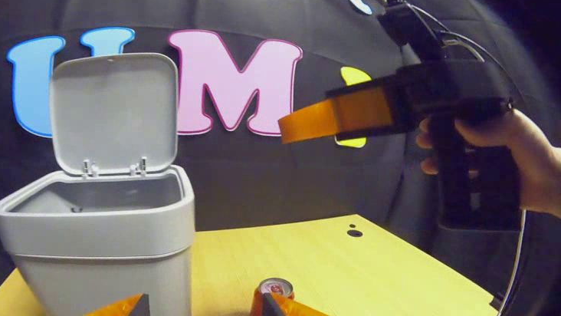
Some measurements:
From the camera, how far is the garbage bin at (x=106, y=260), in cm? 14.4
How far does the camera sit from the point at (x=322, y=150), in cm? 76.3
the point at (x=157, y=67) or the point at (x=264, y=54) nearer to camera point at (x=157, y=67)
Tell me the distance from the viewpoint to the point at (x=398, y=235). [cm] 97.6
Which is the closer of the two, the point at (x=321, y=237) or the point at (x=370, y=176)? point at (x=321, y=237)
Looking at this photo, what's the depth of the point at (x=63, y=255), in cm? 12.3
